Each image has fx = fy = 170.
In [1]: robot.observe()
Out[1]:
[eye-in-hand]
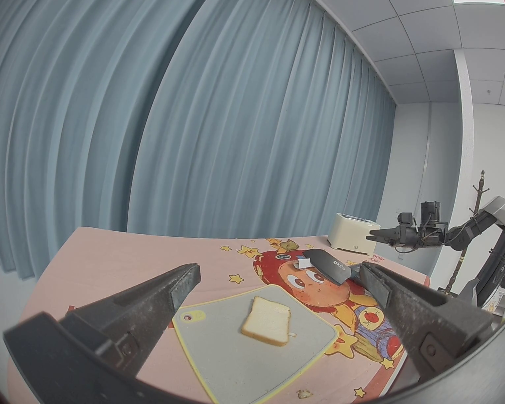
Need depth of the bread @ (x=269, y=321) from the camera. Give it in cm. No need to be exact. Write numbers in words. Twenty-eight centimetres
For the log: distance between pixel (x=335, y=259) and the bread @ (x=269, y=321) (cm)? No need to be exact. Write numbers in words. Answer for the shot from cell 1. Thirty-three centimetres
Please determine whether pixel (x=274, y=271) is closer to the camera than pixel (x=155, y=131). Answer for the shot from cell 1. Yes
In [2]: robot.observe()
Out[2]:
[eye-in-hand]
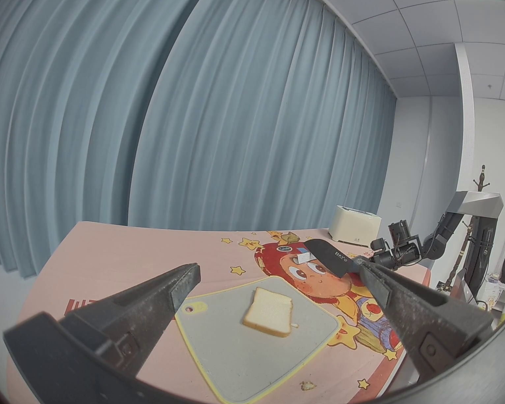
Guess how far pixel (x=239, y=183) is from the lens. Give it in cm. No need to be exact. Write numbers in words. One hundred thirteen centimetres
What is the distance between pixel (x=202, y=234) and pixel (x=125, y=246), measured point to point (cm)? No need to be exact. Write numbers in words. Twenty-four centimetres
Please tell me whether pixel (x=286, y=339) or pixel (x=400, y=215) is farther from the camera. Pixel (x=400, y=215)
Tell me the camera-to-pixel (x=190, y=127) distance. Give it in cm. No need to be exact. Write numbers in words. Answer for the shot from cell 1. Ninety centimetres
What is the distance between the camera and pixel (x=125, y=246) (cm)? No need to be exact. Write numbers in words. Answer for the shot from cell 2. Thirty-eight centimetres
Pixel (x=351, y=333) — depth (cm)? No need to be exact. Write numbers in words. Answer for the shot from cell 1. Twenty-seven centimetres
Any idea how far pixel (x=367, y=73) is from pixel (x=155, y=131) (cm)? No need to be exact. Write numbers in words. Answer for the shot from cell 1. Two hundred thirty-nine centimetres
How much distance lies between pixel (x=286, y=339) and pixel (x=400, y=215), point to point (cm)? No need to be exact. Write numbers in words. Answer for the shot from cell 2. Two hundred eighty-six centimetres
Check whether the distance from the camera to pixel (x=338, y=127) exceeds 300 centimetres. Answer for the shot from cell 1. No
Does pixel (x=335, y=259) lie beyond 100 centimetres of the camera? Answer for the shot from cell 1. No
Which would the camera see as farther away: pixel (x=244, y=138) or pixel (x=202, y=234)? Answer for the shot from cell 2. Pixel (x=244, y=138)
